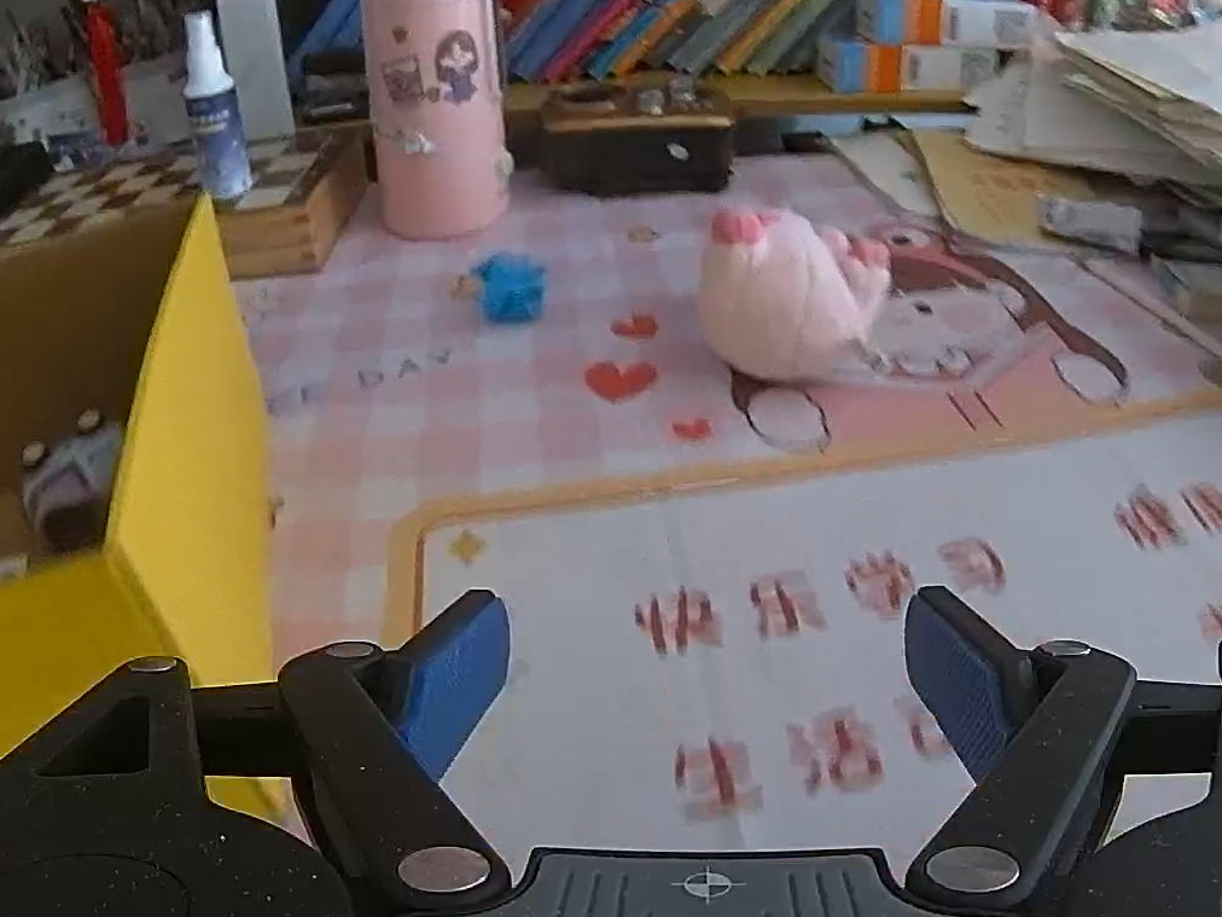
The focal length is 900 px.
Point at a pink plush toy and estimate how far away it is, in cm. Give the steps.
Pixel: (791, 299)
Endpoints: (702, 271), (869, 328)
Size in pixels = √((869 - 702)² + (328 - 271)²) = 176 px
True size ≈ 7.7 cm
Distance from the camera = focal length × true size / size in pixels = 900 × 7.7 / 176 = 39.4 cm
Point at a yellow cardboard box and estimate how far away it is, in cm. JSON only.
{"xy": [114, 336], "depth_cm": 32.5}
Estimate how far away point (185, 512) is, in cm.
21.8
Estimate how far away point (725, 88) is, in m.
0.69
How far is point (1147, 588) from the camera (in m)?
0.31
